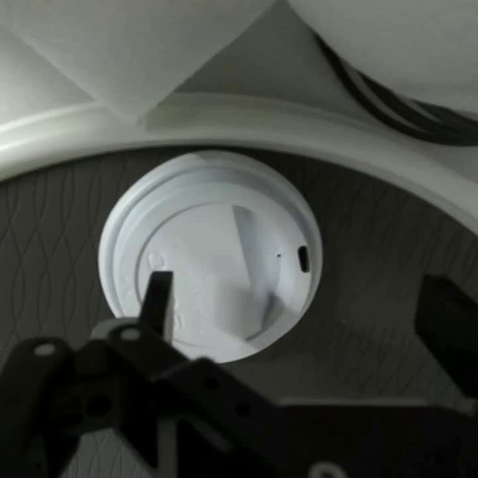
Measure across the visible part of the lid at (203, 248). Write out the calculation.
True size ≈ 8.6 cm
Edge pixels: (118, 201), (309, 306)
Apparent size = √((309 - 118)² + (306 - 201)²) = 218 px
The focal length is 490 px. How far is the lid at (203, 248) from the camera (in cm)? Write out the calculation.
Depth = focal length × true size / apparent size = 490 × 8.6 / 218 = 19.3 cm
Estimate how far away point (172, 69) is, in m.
0.166
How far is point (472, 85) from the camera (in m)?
0.139
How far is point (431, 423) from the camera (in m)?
0.090
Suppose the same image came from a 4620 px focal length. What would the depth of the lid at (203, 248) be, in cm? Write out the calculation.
Depth = focal length × true size / apparent size = 4620 × 8.6 / 218 = 182.3 cm
